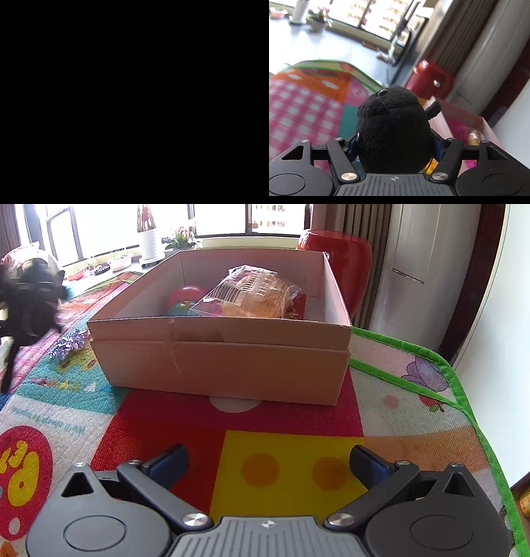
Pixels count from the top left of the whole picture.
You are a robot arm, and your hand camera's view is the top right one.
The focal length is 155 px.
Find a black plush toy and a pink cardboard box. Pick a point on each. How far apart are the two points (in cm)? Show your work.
Black plush toy: pixel (392, 129), depth ≈ 10.2 cm
Pink cardboard box: pixel (460, 117), depth ≈ 37.9 cm
Difference in the image plane ≈ 18.0 cm
Depth difference = 37.9 - 10.2 = 27.7 cm
Total distance = √(difference in the image plane² + depth difference²) = √(18.0² + 27.7²) = 33.0 cm
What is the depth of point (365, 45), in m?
2.59
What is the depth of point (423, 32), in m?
1.34
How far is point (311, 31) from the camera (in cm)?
209.1
